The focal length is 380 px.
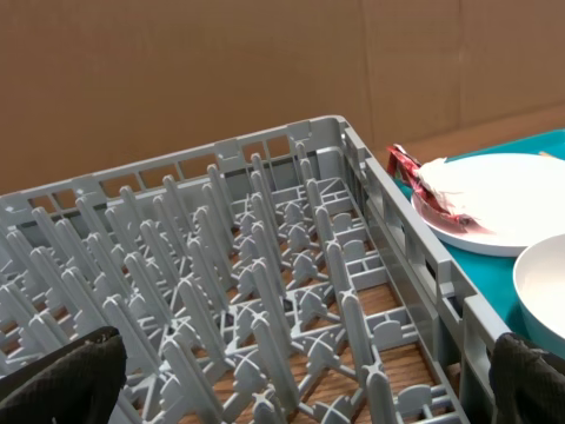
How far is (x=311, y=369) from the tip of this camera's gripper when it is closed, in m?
0.182

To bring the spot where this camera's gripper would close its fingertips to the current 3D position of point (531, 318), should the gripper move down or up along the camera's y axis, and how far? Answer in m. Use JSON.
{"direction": "down", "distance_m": 0.032}

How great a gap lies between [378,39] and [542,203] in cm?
31.5

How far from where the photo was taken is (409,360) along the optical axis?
27.1 centimetres

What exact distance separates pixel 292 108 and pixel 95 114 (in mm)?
287

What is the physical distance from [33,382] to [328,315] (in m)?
0.257

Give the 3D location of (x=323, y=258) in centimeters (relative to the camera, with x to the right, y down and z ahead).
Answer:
(4.1, 4.6, 37.7)

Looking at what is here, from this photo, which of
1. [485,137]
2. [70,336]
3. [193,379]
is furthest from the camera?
[485,137]

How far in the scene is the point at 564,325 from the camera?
0.246m

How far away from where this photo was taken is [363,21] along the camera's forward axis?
0.523 meters

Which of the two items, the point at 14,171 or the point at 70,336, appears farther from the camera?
the point at 14,171

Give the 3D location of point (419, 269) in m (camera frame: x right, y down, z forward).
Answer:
(0.093, 0.039, 0.253)

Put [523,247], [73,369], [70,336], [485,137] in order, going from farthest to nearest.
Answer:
[485,137], [70,336], [523,247], [73,369]

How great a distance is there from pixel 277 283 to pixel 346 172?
0.666 ft

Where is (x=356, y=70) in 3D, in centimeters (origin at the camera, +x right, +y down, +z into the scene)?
(10.9, -20.8, 55.5)

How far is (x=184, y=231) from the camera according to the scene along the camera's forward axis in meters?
0.483

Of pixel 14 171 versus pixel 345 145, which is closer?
pixel 345 145

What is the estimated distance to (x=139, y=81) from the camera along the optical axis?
1.811ft

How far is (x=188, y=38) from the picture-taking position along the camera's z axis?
20.64 inches

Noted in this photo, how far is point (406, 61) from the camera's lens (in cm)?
55.4

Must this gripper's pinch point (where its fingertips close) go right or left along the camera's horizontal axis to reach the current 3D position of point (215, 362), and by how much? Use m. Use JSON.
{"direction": "left", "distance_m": 0.056}

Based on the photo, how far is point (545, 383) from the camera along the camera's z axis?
71 millimetres

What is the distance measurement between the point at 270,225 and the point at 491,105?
0.447 metres

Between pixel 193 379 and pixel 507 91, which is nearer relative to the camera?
pixel 193 379

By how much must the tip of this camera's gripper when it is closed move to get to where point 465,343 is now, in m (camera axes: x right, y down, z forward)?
(0.088, 0.033, 0.093)

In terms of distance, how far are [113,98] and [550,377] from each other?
607 millimetres

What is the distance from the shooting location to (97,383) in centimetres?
8.6
